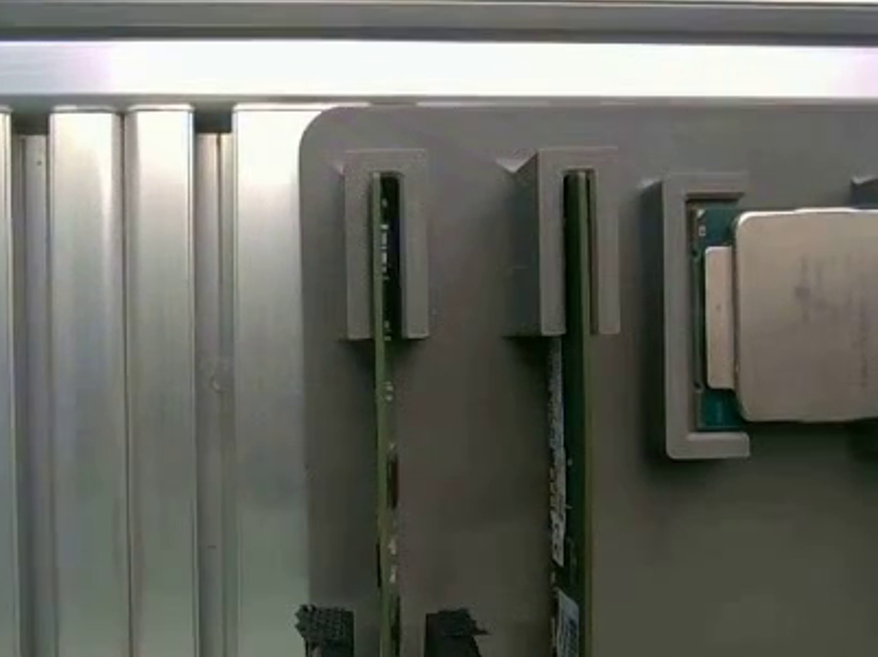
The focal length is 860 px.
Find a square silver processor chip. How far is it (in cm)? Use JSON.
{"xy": [824, 276], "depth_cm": 17.2}
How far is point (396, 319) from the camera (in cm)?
16.4
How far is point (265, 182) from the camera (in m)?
0.19
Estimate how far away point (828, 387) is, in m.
0.17
